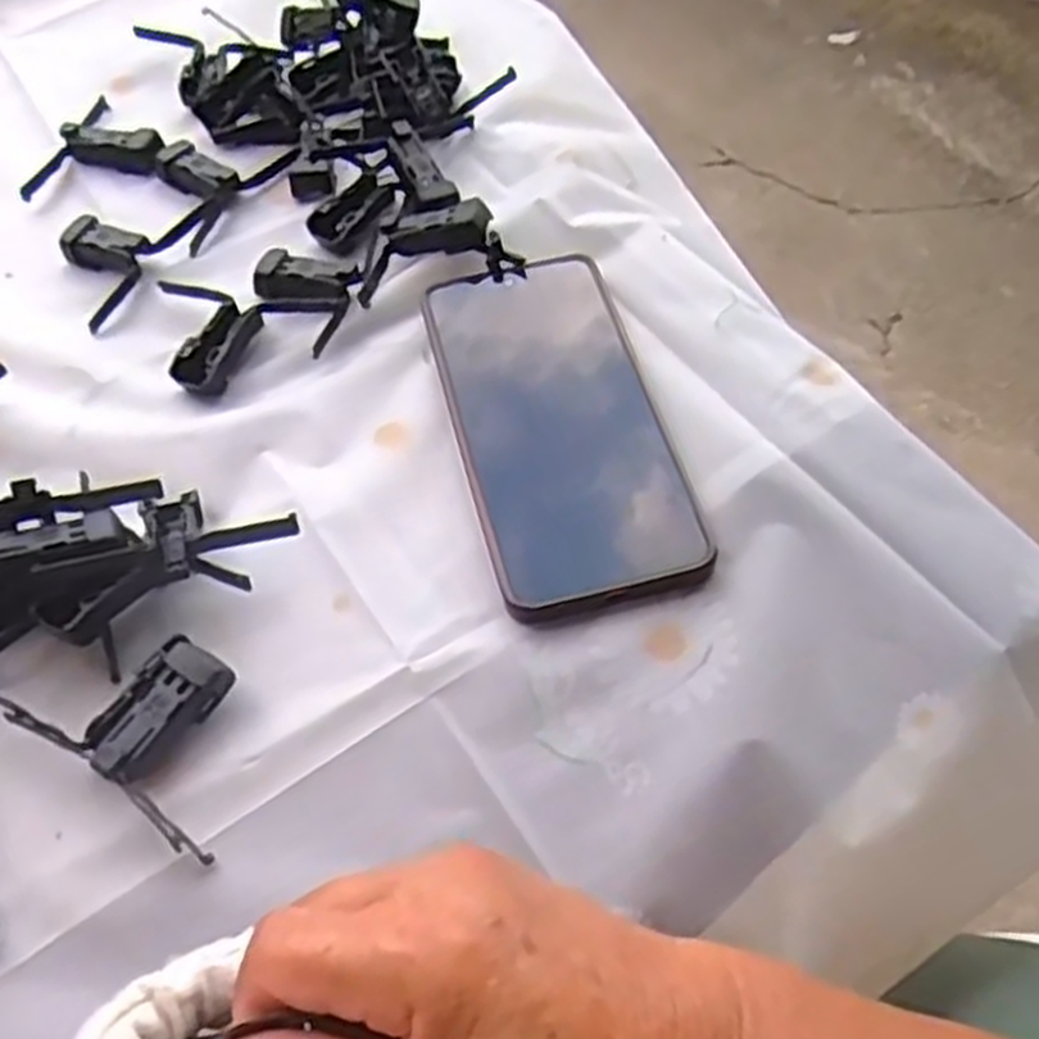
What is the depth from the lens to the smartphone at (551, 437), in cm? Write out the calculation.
Edges: (528, 263), (629, 597)
Real size across the line of sight ~ 13.7 cm
Size in pixels = sqrt((629 - 528)**2 + (597 - 263)**2) = 349 px
Focal length ~ 1030 px
Distance = focal length * real size / size in pixels = 1030 * 13.7 / 349 = 40.4 cm
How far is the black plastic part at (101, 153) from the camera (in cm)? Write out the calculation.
Edges: (20, 188), (156, 158)
Real size across the line of sight ~ 6.9 cm
Size in pixels = sqrt((156 - 20)**2 + (188 - 158)**2) = 139 px
Distance = focal length * real size / size in pixels = 1030 * 6.9 / 139 = 51.1 cm
